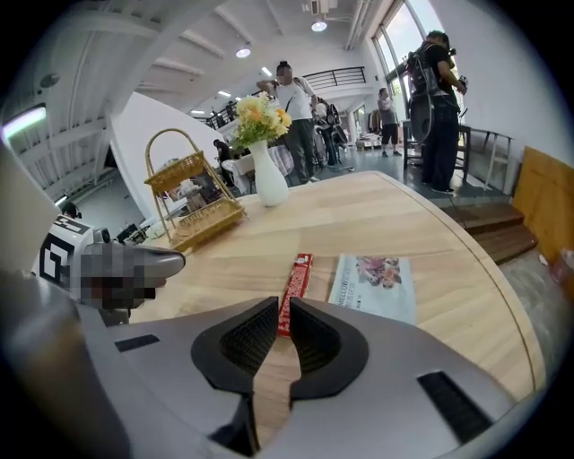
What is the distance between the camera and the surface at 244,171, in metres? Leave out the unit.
1.66
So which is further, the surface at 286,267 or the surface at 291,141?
surface at 291,141
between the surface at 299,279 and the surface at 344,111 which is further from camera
surface at 344,111
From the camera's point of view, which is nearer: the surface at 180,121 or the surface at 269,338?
surface at 269,338
